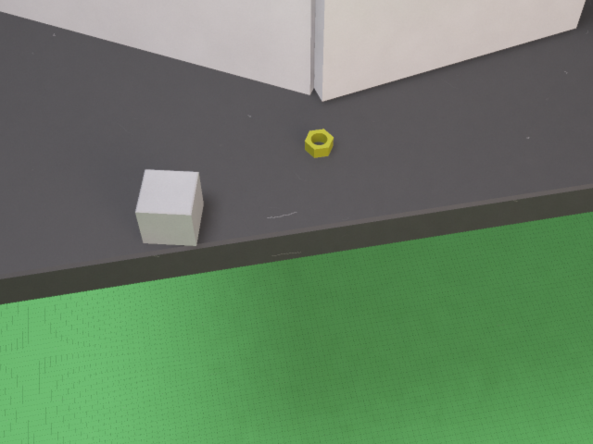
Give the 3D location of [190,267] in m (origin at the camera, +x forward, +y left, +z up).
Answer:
(0.513, 0.064, -0.028)

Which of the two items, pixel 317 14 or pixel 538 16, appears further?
pixel 538 16

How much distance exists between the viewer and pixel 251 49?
560 millimetres

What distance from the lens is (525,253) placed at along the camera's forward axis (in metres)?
1.625

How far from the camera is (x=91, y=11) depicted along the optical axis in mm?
590

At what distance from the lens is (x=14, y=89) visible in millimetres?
578

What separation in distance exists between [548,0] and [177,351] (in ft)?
3.528

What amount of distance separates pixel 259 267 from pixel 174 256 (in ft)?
3.643

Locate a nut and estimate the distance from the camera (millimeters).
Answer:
[318,138], 544 millimeters

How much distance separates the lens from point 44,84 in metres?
0.580

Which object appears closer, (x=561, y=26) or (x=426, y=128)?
(x=426, y=128)

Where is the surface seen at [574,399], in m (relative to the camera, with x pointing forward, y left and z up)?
(1.444, -0.474, -0.303)

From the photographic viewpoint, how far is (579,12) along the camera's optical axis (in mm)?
596

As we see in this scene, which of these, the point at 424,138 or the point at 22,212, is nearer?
the point at 22,212

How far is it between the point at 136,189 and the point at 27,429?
3.371ft

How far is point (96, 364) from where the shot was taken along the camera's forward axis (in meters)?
1.488

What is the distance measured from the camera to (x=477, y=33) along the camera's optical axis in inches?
22.52

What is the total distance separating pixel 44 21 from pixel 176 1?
0.125 m
